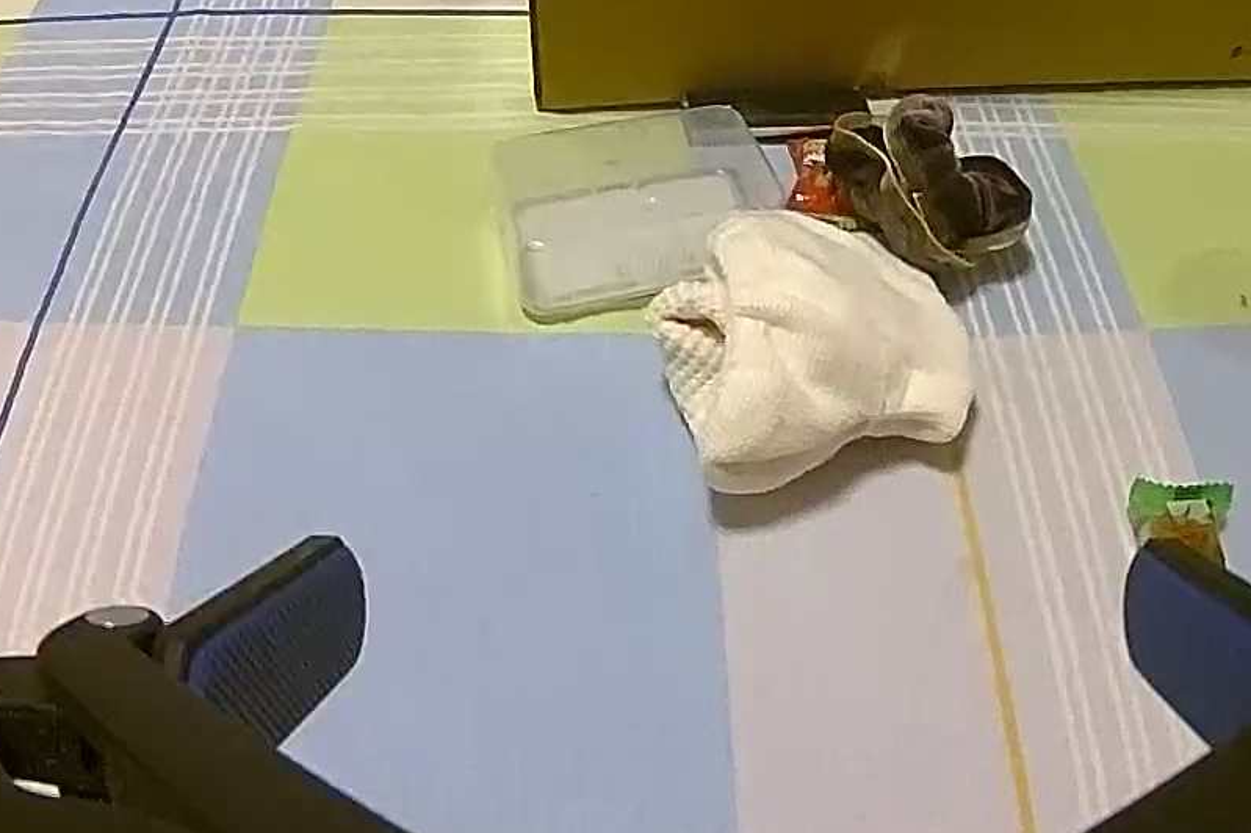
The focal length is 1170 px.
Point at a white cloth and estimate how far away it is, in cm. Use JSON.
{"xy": [808, 340], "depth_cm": 29.8}
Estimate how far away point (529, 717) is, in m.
0.267
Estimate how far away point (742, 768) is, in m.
0.262
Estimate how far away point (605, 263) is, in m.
0.365
